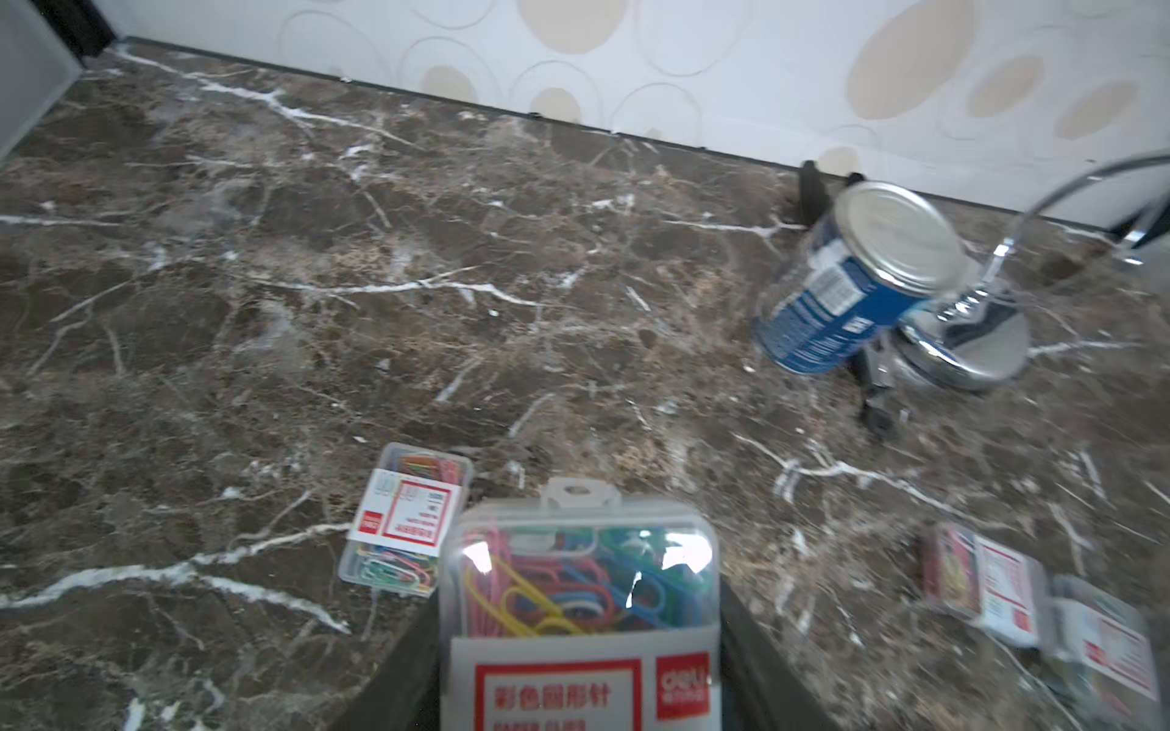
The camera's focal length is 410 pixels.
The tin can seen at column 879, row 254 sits 25 cm from the camera.
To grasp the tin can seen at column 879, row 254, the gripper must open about 8 cm.
